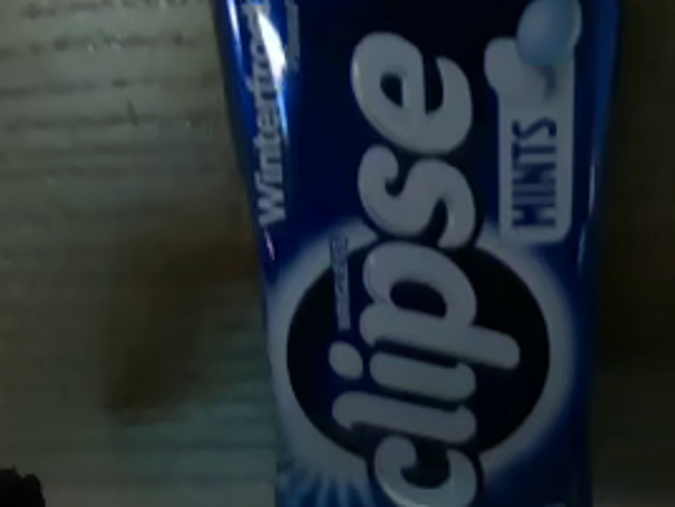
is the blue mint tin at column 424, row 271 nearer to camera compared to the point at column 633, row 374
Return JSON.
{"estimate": true}

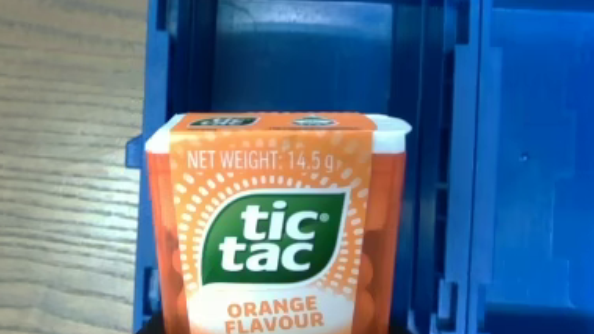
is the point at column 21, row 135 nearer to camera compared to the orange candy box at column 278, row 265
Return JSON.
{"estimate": false}

